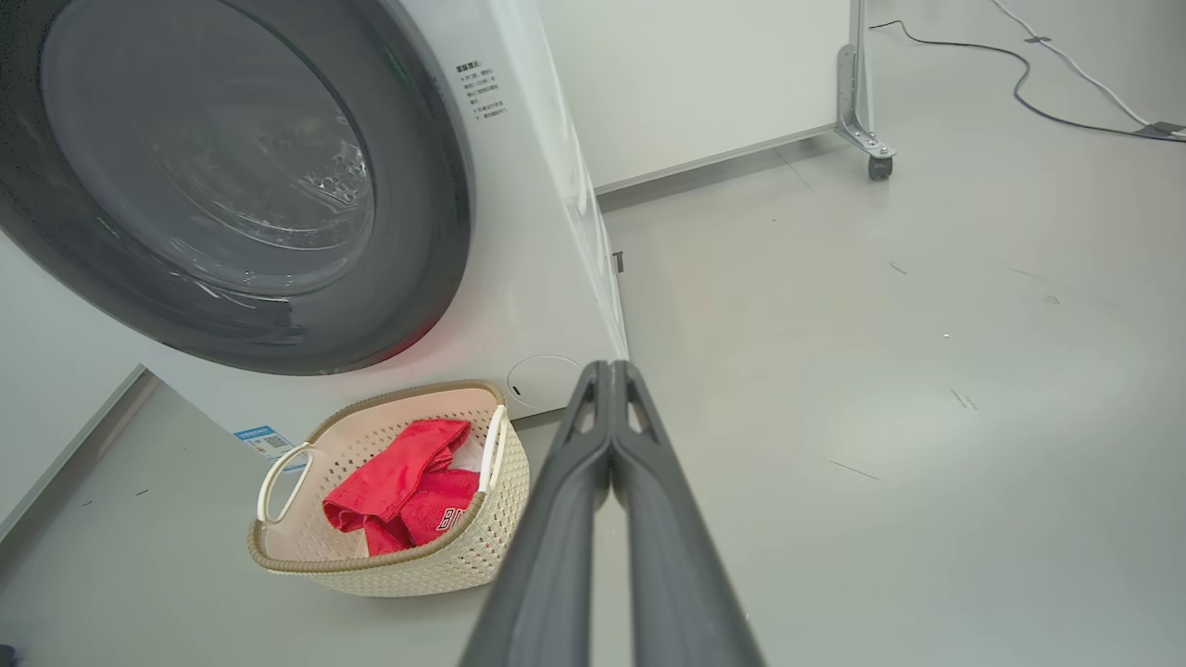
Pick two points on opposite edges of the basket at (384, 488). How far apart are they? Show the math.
Real size ≈ 24.5 cm
Edge pixels: (370, 399), (402, 596)
Size in the image = √((402 - 370)² + (596 - 399)²) = 200 px
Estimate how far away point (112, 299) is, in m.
0.45
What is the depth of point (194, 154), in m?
0.44
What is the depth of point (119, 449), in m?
0.98
